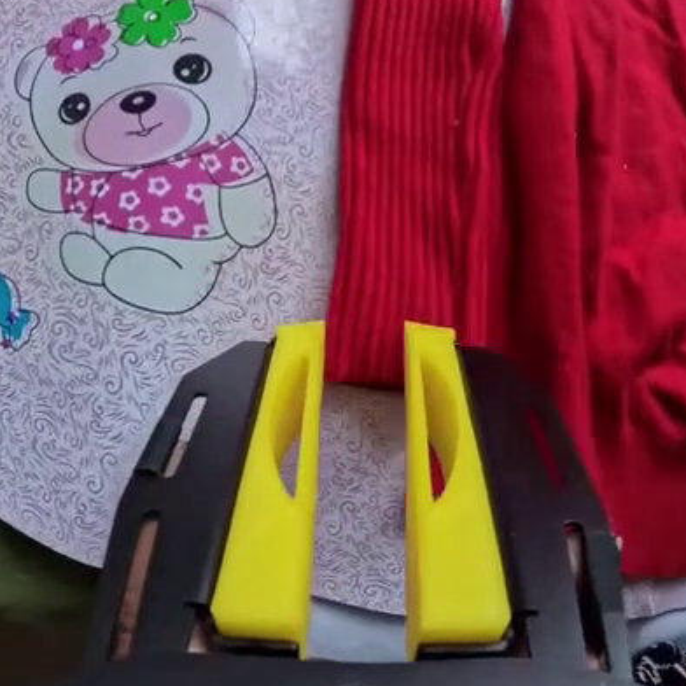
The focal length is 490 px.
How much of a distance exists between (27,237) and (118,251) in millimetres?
44

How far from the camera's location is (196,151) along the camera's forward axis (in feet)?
0.602

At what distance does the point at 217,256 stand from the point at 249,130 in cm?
5.6

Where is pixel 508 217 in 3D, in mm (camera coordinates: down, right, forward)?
(-57, 76, 214)

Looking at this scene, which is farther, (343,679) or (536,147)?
(536,147)

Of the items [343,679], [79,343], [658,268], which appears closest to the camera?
[343,679]

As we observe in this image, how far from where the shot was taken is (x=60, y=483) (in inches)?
6.67

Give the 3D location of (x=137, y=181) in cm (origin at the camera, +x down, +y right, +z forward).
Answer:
(-6.3, -8.1, 17.7)

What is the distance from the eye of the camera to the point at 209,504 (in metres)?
0.077

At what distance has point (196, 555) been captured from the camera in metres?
0.070

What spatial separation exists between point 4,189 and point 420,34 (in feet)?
0.660

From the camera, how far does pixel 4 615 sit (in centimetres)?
18.0

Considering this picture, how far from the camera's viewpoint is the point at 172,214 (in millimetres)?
180

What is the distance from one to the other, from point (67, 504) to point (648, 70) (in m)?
0.402

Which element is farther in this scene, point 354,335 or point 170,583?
point 354,335

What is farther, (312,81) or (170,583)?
(312,81)

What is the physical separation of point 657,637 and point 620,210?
0.960 feet

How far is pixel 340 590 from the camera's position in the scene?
207 millimetres

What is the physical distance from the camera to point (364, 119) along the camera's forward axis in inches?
8.09

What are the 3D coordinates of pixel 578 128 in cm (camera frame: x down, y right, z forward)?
(-10.8, 11.9, 21.8)

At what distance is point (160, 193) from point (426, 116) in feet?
0.397

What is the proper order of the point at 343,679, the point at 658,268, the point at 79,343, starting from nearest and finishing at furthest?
the point at 343,679 < the point at 79,343 < the point at 658,268

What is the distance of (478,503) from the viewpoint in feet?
0.256
